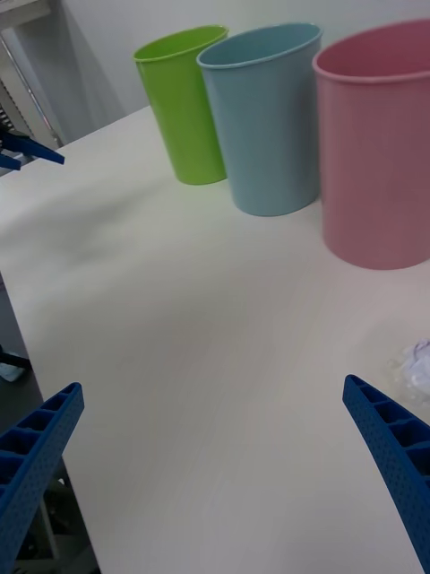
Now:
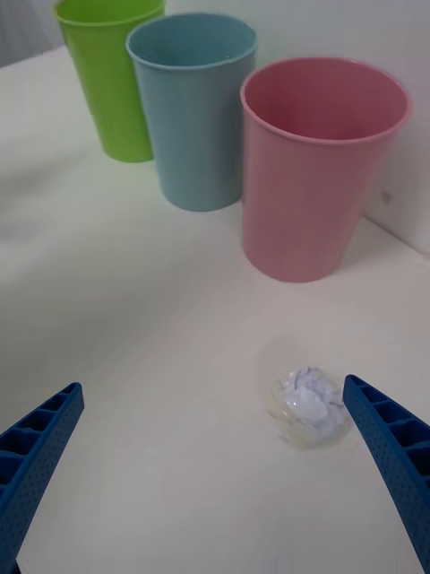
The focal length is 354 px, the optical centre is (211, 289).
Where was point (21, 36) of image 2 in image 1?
[104, 119]
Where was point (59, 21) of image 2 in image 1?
[136, 62]
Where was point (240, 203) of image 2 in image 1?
[318, 201]
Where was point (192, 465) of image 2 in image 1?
[293, 467]
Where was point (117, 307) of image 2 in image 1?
[198, 308]
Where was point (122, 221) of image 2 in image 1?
[198, 233]
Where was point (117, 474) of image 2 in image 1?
[207, 478]
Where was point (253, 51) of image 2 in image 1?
[319, 37]
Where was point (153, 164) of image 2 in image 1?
[226, 182]
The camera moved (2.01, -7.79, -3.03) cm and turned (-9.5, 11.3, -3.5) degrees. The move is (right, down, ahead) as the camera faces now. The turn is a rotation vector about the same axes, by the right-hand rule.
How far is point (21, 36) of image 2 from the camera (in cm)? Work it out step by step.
In image 1: (104, 119)
Lens distortion: too large to triangulate
Depth ≈ 143.6 cm
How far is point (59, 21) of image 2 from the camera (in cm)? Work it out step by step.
In image 1: (136, 62)
Lens distortion: too large to triangulate
Depth ≈ 47.8 cm
